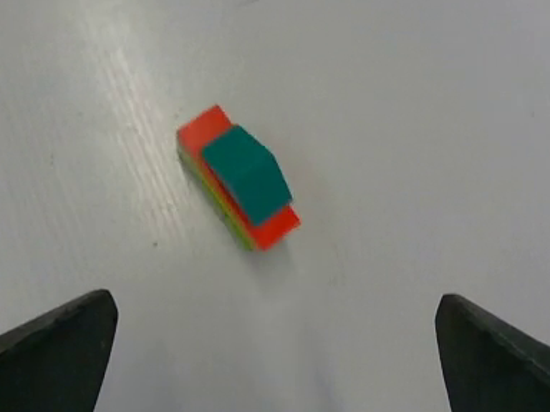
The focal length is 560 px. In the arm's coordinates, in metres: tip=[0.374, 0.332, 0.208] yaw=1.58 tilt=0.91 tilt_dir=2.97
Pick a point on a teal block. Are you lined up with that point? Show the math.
Teal block: pixel (245, 166)
Spot straight below the gripper: (212, 271)
Gap right in the image ≈ 0.009 m
Gap up in the image ≈ 0.054 m
Image right, in the arm's axes = (cos(yaw), sin(yaw)) = (cos(1.58), sin(1.58)) = (-0.009, 1.000)
Image up, in the arm's axes = (-sin(yaw), cos(yaw)) = (-1.000, -0.009)
Move = gap right × image right + gap up × image up = 0.009 × (-0.009, 1.000) + 0.054 × (-1.000, -0.009) = (-0.054, 0.009) m
Target = tip + move = (0.374, 0.332) + (-0.054, 0.009) = (0.320, 0.341) m
Distance to move = √((-0.054)² + 0.009²) = 0.055 m
Lined up (within 0.02 m)? 0.055 ≥ 0.02, so no
